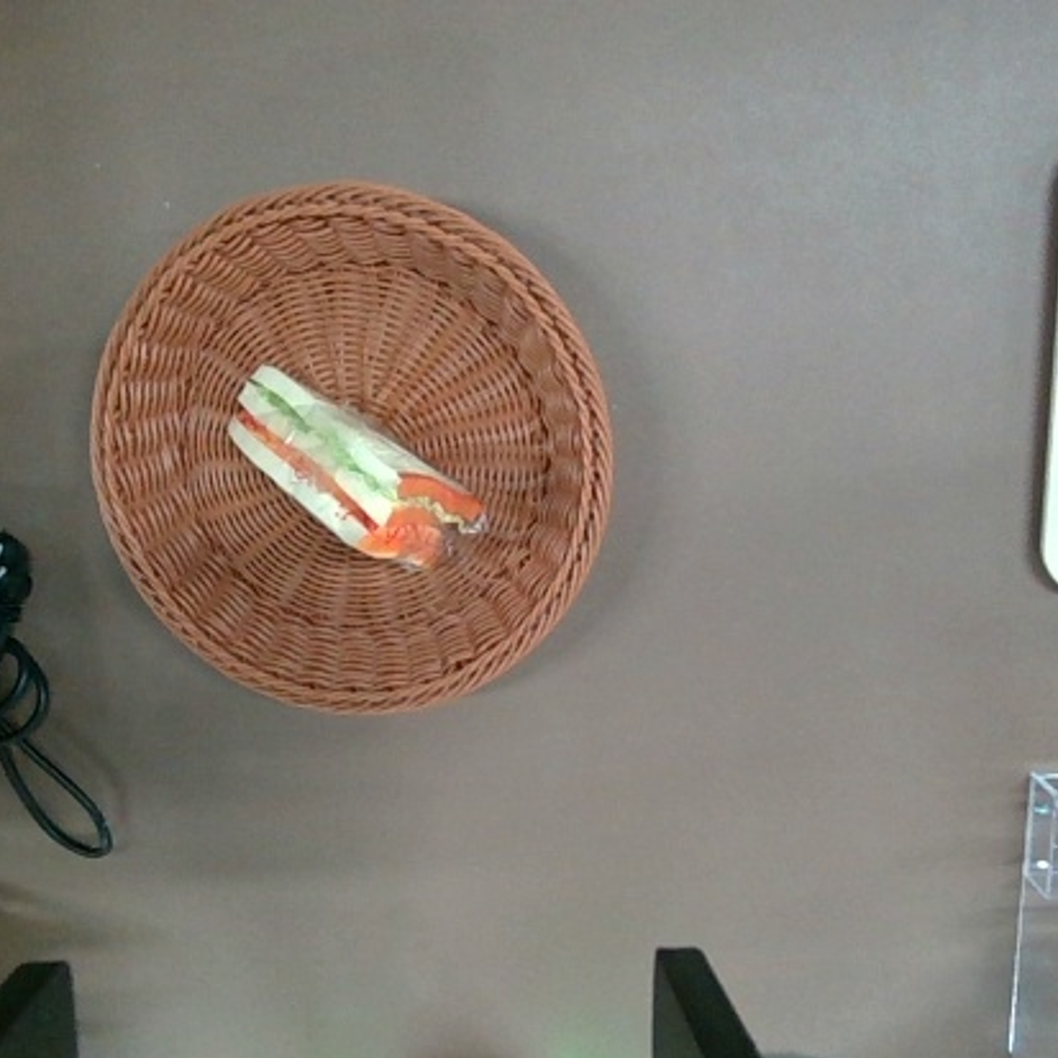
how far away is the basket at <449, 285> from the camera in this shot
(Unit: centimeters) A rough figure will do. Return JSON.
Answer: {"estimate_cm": 56}
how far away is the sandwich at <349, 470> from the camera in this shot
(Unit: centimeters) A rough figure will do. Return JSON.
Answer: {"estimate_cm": 49}
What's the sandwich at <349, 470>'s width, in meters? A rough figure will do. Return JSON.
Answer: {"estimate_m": 0.05}
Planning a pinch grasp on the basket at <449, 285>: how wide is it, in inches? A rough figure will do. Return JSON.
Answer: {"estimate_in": 11}
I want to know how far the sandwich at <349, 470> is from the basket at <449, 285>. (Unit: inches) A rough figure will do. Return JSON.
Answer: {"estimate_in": 5}
